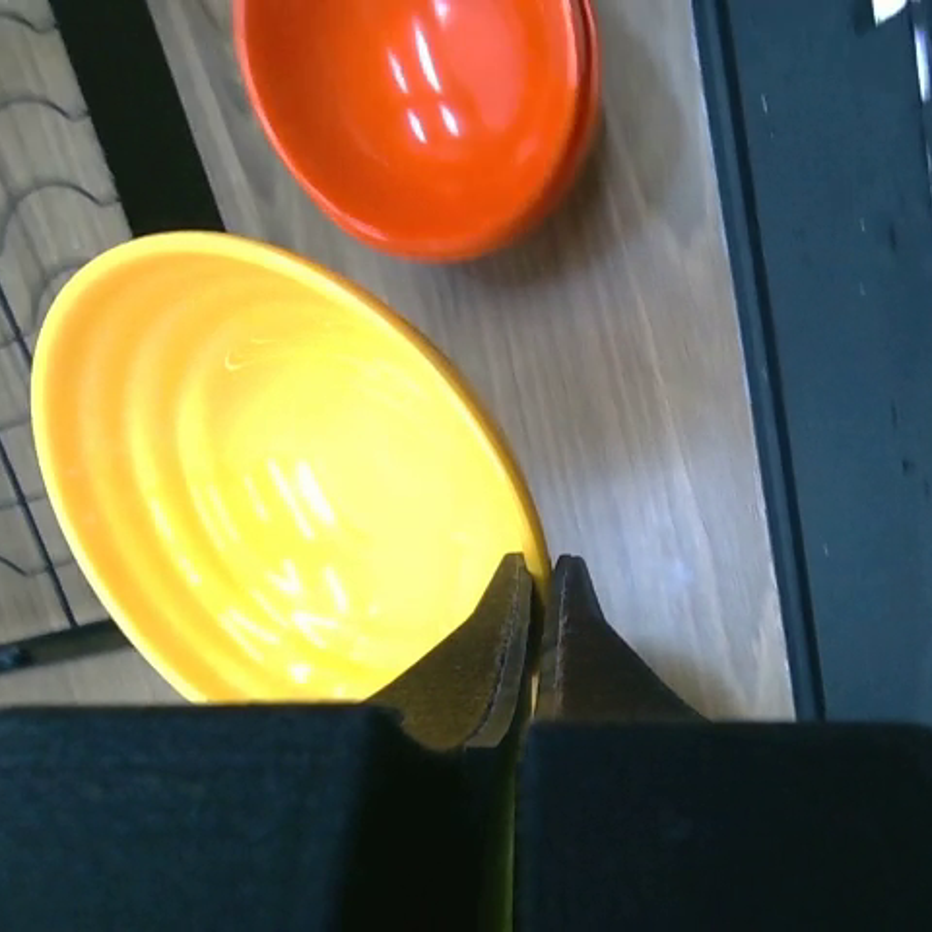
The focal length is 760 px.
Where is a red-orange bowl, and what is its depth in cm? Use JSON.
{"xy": [422, 117], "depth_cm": 26.9}
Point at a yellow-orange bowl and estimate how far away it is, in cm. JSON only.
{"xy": [292, 503], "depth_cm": 18.0}
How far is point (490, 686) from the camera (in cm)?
8.3
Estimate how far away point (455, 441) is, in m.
0.150
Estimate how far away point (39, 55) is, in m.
0.333
